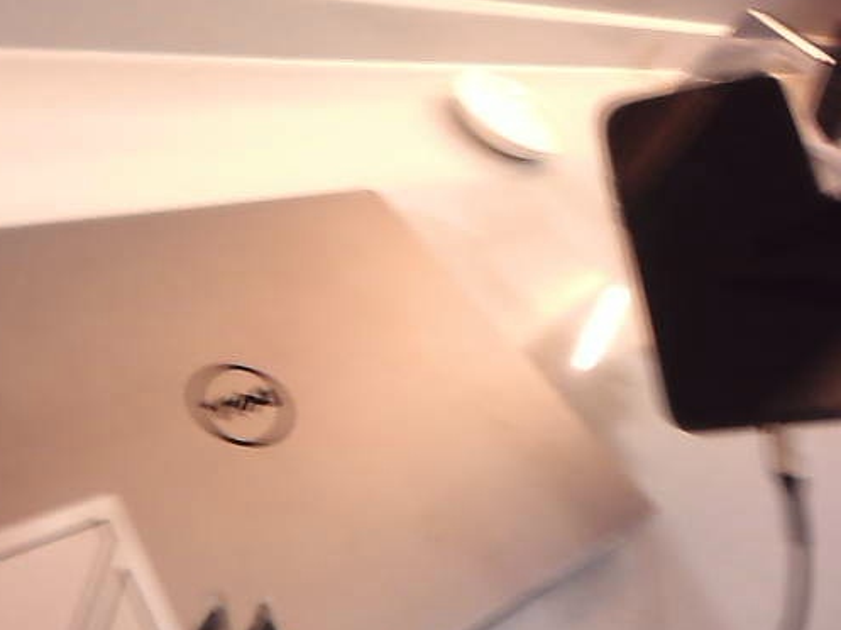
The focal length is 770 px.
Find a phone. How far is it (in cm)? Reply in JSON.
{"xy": [733, 231], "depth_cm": 30.9}
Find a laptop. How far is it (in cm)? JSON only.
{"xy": [324, 444], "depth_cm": 30.5}
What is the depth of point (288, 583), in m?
0.26
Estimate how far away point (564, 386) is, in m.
0.41
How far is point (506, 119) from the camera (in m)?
0.62
